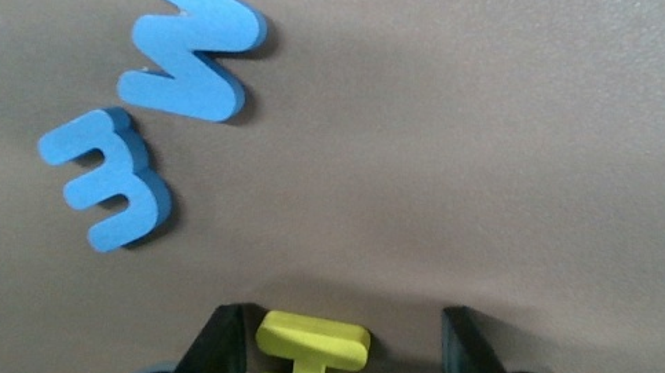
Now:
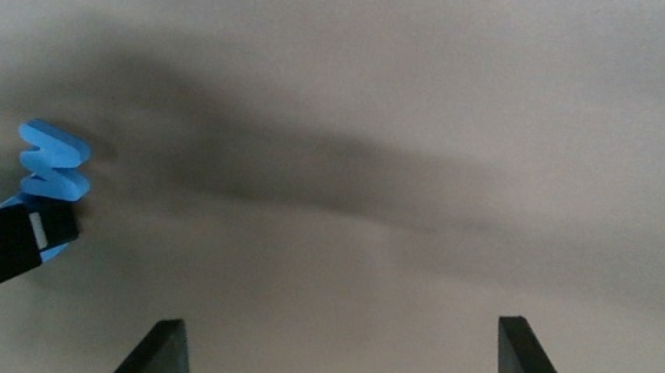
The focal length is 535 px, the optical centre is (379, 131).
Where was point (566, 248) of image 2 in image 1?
out of view
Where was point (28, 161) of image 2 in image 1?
[146, 41]
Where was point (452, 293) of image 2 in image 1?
out of view
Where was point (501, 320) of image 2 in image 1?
on the gripper
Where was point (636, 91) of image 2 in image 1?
out of view
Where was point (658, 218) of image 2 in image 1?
out of view
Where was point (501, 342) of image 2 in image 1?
on the gripper
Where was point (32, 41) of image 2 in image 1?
out of view
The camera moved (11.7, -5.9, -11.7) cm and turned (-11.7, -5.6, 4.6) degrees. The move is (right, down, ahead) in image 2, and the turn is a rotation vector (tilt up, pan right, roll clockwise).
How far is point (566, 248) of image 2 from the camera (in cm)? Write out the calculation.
In image 1: out of view, so can't triangulate
Depth ~ 23.0 cm
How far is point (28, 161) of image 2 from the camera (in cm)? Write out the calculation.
In image 1: (146, 41)
Lens distortion: small
Corrected for the turn = (146, 41) rotated by (11.7, 5.6, -4.6) degrees = (185, -53)
Disparity in y = -53 - 161 = -214 px
Pixels from centre = -53 - 131 = -184 px
Depth = (focal length * move down - pixels from centre * move ahead) / disparity = (535 * (-5.9) - (-184) * (-11.7)) / (-214) = (-3156.5 - 2152.8) / (-214) = -5309.3 / (-214) = 24.8 cm
